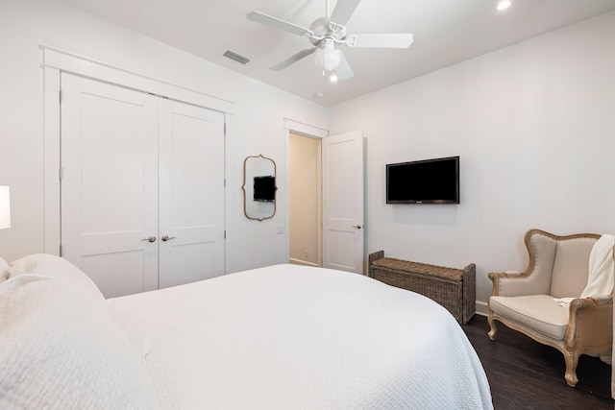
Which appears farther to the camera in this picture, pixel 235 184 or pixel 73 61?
pixel 235 184

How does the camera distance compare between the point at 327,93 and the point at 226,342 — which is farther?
the point at 327,93

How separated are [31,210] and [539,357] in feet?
13.7

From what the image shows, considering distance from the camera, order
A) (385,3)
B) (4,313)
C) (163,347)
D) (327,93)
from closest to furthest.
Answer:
(4,313)
(163,347)
(385,3)
(327,93)

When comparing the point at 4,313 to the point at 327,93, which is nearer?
the point at 4,313

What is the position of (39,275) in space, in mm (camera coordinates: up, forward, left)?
(-230, 860, 878)

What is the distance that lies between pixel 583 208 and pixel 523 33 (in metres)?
1.75

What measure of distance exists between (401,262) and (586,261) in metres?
1.67

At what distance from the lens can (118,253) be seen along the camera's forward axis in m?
2.39

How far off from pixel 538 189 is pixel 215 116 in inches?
138

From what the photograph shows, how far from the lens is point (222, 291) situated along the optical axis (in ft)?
5.26

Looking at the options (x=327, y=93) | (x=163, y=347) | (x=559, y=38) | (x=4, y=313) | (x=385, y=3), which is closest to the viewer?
(x=4, y=313)

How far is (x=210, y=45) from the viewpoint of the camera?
8.82ft

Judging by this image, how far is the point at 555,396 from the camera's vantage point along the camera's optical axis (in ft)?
5.63

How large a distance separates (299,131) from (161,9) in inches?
85.3

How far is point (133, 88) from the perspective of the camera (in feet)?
8.09

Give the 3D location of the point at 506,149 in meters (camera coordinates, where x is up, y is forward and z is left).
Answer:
(0.59, 2.78, -2.12)

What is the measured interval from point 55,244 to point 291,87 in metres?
3.08

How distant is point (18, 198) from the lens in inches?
76.3

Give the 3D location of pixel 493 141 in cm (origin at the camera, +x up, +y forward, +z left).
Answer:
(69, 287, -203)

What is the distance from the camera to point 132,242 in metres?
2.46

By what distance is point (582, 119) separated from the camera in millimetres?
2373

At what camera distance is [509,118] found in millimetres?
2758
